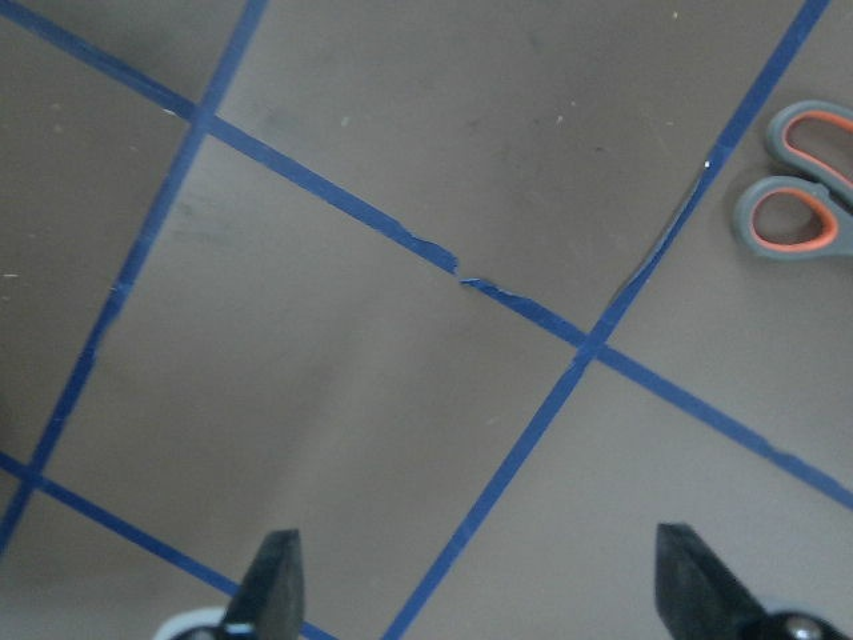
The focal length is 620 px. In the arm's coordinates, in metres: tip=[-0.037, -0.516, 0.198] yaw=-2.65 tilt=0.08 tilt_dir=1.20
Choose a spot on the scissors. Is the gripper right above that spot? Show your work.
Scissors: at (833, 240)
Spot straight below the gripper: (474, 375)
Gap right in the picture ≈ 0.177 m
Gap up in the picture ≈ 0.070 m
Picture right, in the arm's axes = (cos(yaw), sin(yaw)) = (cos(-2.65), sin(-2.65)) = (-0.882, -0.472)
Picture up, in the arm's axes = (-sin(yaw), cos(yaw)) = (0.472, -0.882)
Move = gap right × picture right + gap up × picture up = 0.177 × (-0.882, -0.472) + 0.070 × (0.472, -0.882) = (-0.123, -0.145) m
New position = tip + move = (-0.037, -0.516) + (-0.123, -0.145) = (-0.160, -0.661) m
Distance to move = √((-0.123)² + (-0.145)²) = 0.190 m
Lined up (within 0.02 m)? 0.190 ≥ 0.02, so no
